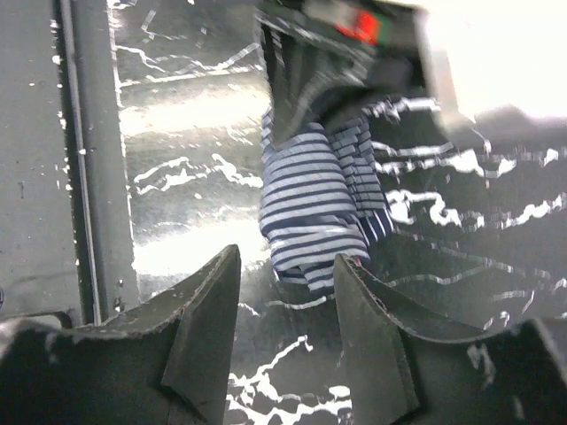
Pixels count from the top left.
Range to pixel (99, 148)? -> 10.4in
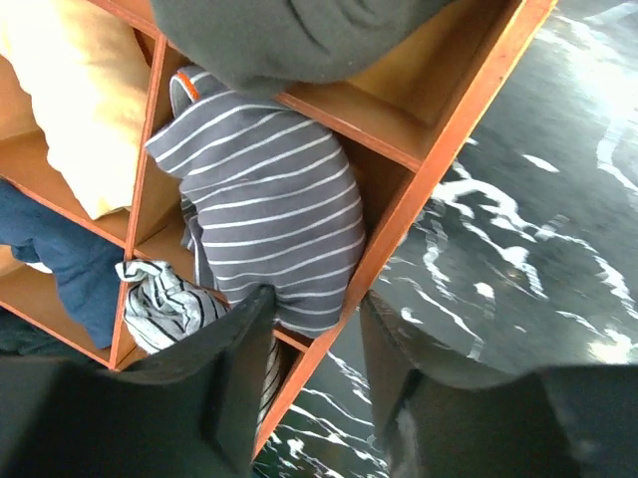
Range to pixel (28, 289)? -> 8.1in
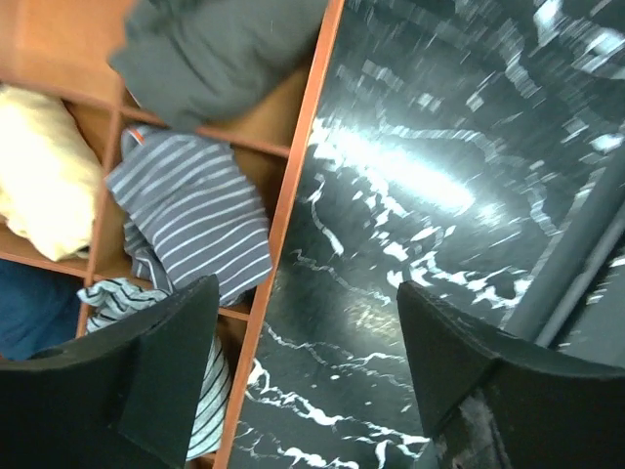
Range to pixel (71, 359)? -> 2.7in
